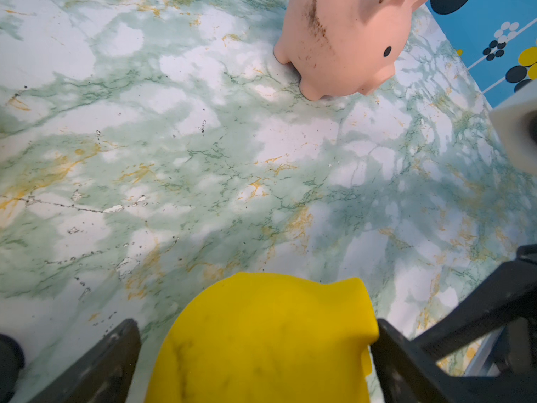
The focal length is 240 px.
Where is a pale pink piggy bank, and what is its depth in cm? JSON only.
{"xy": [342, 42], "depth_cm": 19.5}
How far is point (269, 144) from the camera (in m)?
0.218
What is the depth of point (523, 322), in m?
0.105
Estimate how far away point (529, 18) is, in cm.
41.5
